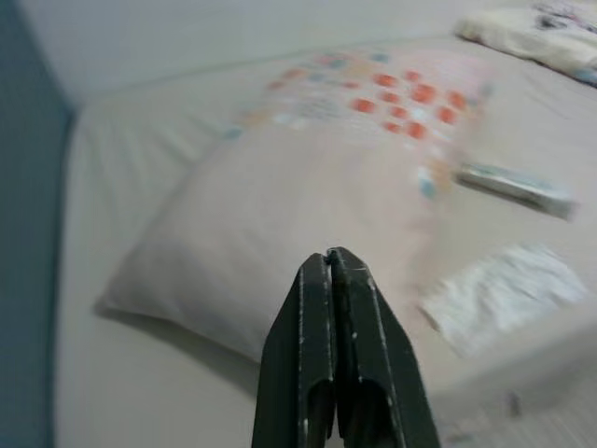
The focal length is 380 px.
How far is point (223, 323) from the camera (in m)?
0.387
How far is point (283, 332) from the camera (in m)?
0.075
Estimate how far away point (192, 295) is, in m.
0.408
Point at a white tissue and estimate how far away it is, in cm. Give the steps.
Location: (520, 284)
Edges: (483, 259), (518, 327)
Size in the image = √((518 - 483)² + (327 - 259)²) = 76 px
True size ≈ 9.3 cm
Depth = focal length × true size / size in the image = 380 × 9.3 / 76 = 46.5 cm
